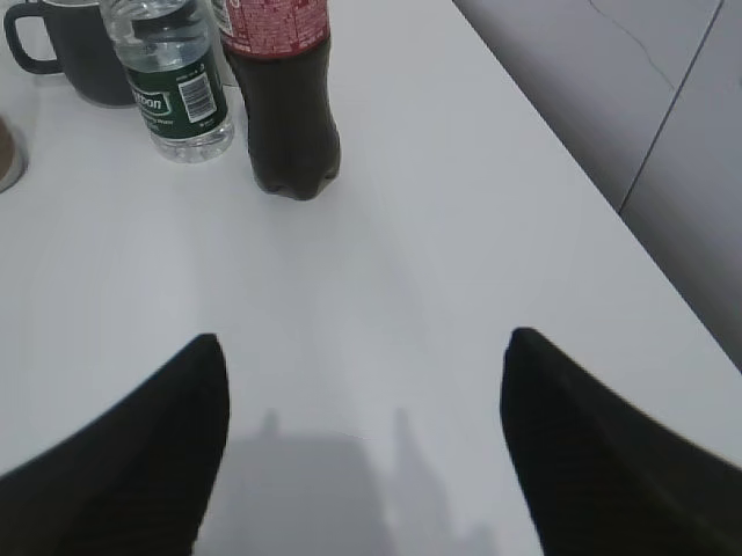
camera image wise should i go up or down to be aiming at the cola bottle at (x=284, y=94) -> up
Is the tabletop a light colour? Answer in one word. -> Yes
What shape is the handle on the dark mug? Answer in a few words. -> A curved loop
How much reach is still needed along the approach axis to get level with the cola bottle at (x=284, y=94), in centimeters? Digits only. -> 21.7
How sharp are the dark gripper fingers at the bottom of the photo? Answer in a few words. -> Blurry and out of focus
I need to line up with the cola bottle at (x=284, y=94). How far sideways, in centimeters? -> left 4.1
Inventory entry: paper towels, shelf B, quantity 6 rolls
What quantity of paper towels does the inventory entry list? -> The entry lists 6 rolls of paper towels.
